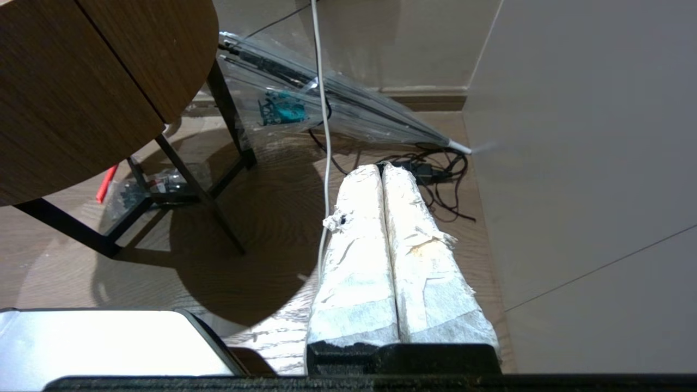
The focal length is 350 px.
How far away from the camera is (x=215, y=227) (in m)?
0.817

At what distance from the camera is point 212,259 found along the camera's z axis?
780mm

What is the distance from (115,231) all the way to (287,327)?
1.376ft

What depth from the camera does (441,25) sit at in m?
0.696

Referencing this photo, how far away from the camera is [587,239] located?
0.396 metres

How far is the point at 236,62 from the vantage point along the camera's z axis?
2.362 feet

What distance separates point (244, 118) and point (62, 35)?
49.3 cm

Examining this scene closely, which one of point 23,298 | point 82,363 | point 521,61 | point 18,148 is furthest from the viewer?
point 23,298

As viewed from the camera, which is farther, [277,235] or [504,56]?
[277,235]

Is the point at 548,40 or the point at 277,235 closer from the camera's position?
the point at 548,40

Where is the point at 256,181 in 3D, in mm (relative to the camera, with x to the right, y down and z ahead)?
(-235, -41, 882)

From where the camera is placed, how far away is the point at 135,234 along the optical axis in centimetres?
81.0

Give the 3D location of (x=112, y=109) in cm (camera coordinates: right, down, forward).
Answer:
(-20.6, -7.7, 30.2)

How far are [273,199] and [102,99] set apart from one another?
57.3 centimetres

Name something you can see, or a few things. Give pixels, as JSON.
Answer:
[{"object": "clear folded umbrella", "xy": [348, 109]}]

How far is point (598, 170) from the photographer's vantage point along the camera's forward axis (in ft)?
1.233

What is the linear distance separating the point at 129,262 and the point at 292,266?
364mm

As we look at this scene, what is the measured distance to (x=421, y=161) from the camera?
0.822m
